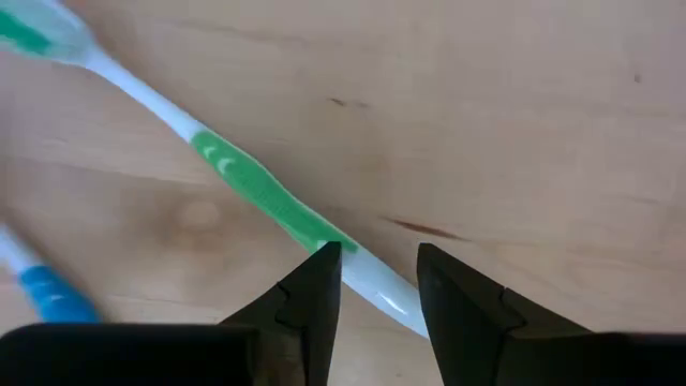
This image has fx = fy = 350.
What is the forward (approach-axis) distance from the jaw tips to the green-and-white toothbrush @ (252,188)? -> 7 mm
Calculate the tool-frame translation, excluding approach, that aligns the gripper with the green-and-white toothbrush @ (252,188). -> 40 mm left / 20 mm up
